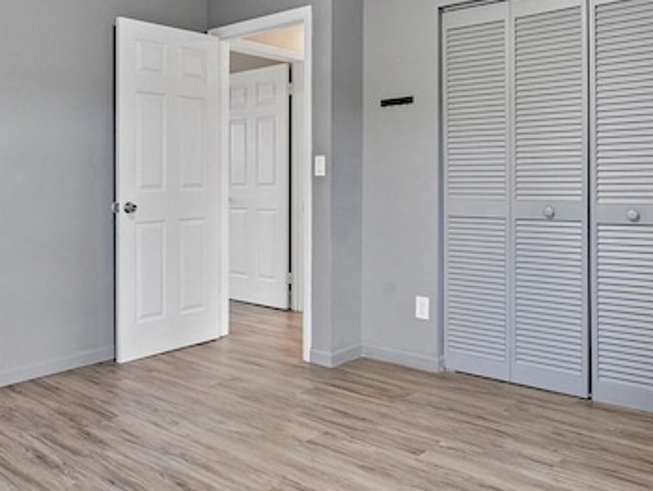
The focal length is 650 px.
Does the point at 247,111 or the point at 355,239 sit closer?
the point at 355,239

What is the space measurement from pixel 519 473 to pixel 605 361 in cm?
102

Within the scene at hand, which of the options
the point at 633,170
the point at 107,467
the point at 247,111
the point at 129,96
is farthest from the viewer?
the point at 247,111

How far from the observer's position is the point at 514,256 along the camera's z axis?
357cm

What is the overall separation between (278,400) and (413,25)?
225 centimetres

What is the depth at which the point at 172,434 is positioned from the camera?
285cm

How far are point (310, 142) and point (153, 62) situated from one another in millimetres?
1092

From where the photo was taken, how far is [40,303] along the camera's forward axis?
3554 millimetres

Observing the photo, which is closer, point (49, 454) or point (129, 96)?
point (49, 454)

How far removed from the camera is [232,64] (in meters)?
5.66

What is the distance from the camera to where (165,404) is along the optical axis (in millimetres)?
3205

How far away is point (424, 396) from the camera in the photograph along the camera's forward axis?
3435 mm

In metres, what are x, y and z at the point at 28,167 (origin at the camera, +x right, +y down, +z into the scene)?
(-1.64, -0.43, 3.43)

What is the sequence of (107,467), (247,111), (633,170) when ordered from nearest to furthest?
(107,467) < (633,170) < (247,111)

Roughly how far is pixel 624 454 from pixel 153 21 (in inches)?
136

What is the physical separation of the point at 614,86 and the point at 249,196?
319 cm

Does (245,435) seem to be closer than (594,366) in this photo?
Yes

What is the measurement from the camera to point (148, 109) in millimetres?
3848

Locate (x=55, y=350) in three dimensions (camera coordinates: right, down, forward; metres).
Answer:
(-1.55, 0.59, 3.66)

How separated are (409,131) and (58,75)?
6.77 feet

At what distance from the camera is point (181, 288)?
4.16 meters

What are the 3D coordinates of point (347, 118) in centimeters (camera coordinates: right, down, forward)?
(13, -78, 392)

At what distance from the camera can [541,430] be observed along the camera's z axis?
3.01 m
